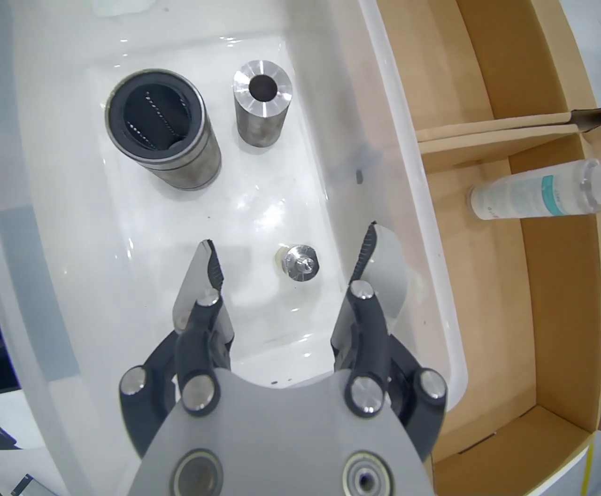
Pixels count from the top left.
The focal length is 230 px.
Operator: For my depth test, please say which of point [509, 326] and the linear bearing at [162, 136] is the farther object.
Robot: point [509, 326]
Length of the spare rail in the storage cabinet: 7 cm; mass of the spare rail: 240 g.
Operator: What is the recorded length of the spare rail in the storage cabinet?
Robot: The recorded length of the spare rail is 7 cm.
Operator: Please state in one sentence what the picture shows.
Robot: The picture shows an open gripper above a white tub containing several metal parts, with a divided cardboard box beside it.
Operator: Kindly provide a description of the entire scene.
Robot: A two-fingered gripper is positioned over a white plastic tub that holds two hollow metal cylinders and a small round metal part. One of the cylinders has a dark lining, while the other is plain metal. To the right of the tub is an open cardboard box with a divider, in which a bottle with a white and teal label is lying.
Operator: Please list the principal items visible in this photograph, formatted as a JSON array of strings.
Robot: ["robot gripper", "white plastic tub", "metal cylinder with a black lining", "plain metal cylinder with a hole", "small round metal part", "cardboard box", "bottle"]
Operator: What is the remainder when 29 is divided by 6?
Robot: The remainder is 5.
